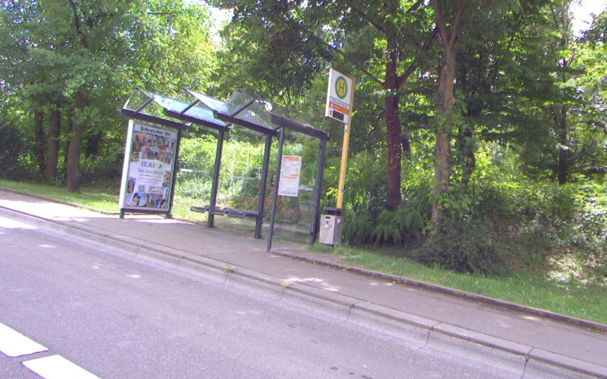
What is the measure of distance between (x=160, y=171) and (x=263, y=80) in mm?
3506

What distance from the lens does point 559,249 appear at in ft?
35.8

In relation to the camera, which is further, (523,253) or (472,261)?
(523,253)

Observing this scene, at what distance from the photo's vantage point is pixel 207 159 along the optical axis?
67.0ft

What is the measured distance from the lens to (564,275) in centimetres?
976

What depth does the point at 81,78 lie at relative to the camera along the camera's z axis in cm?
1410

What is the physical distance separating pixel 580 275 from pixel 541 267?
0.80m

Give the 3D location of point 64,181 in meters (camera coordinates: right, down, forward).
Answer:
(-9.44, -0.34, 20.71)

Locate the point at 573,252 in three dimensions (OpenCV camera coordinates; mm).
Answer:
(6309, 1420, 10726)

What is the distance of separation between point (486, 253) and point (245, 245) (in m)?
4.85

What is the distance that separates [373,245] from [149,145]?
592cm

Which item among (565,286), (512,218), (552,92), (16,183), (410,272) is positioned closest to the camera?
(410,272)

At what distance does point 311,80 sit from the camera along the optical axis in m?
14.2

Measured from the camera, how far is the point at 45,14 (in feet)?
53.8

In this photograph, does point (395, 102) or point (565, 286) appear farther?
point (395, 102)

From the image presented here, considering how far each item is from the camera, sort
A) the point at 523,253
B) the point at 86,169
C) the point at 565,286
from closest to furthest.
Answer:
1. the point at 565,286
2. the point at 523,253
3. the point at 86,169

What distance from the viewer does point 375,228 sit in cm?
1215

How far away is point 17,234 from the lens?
8742mm

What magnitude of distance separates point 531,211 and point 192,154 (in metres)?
14.0

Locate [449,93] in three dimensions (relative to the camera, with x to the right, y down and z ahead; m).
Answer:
(2.89, -1.83, 9.31)

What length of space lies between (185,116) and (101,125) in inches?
281

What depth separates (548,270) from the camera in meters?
10.1

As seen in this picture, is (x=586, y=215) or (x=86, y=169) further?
(x=86, y=169)
